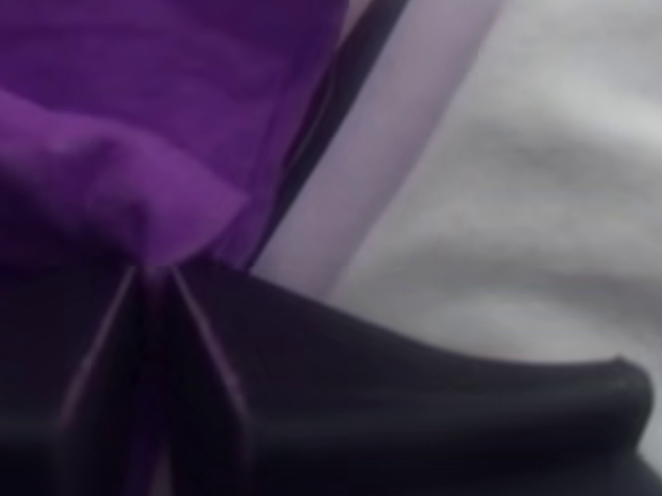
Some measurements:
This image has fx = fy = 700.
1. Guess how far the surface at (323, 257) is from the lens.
about 0.113 m
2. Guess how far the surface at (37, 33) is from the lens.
about 0.116 m
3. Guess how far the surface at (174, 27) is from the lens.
about 0.121 m
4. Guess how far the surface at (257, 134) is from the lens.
about 0.124 m
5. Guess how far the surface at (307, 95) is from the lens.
about 0.126 m
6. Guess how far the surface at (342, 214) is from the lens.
about 0.113 m
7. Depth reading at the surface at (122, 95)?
about 0.120 m
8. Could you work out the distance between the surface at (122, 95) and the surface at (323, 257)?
about 0.047 m
